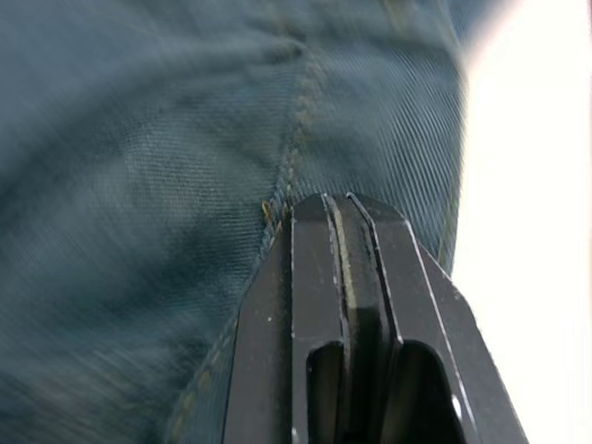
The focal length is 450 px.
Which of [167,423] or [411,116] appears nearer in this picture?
[167,423]

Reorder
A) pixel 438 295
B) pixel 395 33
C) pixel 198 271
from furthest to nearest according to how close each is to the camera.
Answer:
pixel 395 33 → pixel 198 271 → pixel 438 295

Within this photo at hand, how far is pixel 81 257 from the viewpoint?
0.281 ft

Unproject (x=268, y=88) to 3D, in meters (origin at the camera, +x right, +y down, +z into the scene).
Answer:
(-0.007, -0.034, 0.112)

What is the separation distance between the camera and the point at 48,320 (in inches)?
3.12

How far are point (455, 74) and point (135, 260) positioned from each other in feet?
0.321

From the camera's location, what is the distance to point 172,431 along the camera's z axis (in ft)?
0.233

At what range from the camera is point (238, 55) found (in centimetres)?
11.6

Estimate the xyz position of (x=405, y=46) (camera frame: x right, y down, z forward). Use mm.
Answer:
(31, -49, 123)

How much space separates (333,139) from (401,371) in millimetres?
61

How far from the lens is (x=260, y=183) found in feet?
0.326

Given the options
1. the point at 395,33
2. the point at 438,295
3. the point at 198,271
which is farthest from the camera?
the point at 395,33

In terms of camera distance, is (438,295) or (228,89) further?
(228,89)

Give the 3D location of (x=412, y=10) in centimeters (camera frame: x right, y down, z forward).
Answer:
(3.5, -6.3, 13.0)

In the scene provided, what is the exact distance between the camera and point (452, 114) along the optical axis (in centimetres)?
11.2

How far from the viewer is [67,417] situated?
72 mm

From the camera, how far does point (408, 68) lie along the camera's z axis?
118mm

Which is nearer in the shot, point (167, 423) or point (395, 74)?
point (167, 423)

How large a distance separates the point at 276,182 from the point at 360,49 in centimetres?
4.9

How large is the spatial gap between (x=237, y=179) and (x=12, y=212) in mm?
44

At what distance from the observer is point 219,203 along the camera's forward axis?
0.317 feet

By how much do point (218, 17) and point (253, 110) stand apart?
33mm
